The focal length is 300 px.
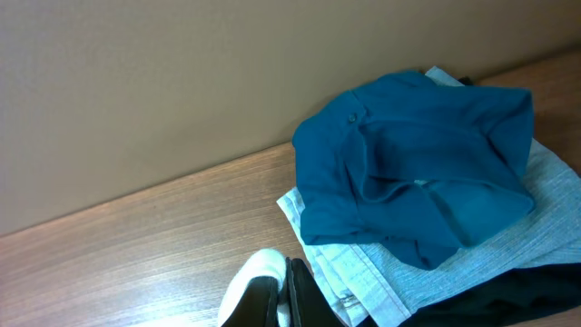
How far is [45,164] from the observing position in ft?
1.442

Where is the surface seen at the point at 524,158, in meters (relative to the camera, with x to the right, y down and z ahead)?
(0.232, -0.004, 0.285)

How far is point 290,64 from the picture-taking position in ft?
1.164

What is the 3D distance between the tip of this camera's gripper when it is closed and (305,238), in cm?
24.6

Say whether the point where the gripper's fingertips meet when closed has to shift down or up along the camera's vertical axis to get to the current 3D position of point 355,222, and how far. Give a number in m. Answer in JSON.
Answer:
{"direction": "down", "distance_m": 0.027}

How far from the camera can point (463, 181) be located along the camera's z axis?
0.911 ft

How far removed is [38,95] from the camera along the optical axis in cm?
32.7

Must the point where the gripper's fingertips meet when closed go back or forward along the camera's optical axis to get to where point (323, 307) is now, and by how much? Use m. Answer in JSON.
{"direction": "back", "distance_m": 0.033}

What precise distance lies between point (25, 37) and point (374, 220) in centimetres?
37.0

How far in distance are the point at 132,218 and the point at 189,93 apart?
29.4 cm

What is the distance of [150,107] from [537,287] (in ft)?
1.520

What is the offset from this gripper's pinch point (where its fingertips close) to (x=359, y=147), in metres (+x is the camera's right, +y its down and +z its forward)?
(0.079, -0.051, 0.225)

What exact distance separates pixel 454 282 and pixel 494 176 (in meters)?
0.110

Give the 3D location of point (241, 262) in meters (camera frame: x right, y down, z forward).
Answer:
(-0.066, 0.144, 0.423)

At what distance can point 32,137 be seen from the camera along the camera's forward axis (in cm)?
38.2

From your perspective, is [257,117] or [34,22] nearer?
[34,22]

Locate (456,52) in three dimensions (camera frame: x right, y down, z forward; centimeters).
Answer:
(22.2, -14.5, 38.5)

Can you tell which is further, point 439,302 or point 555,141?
point 555,141

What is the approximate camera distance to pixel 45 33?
268 mm

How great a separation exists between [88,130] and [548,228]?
536 mm

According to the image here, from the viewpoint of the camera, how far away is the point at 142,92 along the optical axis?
349 mm

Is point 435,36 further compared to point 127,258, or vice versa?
point 127,258

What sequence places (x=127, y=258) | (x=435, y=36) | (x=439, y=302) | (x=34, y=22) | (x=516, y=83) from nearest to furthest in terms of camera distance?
1. (x=34, y=22)
2. (x=439, y=302)
3. (x=435, y=36)
4. (x=516, y=83)
5. (x=127, y=258)

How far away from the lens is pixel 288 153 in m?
0.489

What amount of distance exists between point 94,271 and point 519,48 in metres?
0.741

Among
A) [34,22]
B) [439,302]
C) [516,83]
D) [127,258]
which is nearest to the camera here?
[34,22]

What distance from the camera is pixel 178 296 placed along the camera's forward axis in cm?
43.0
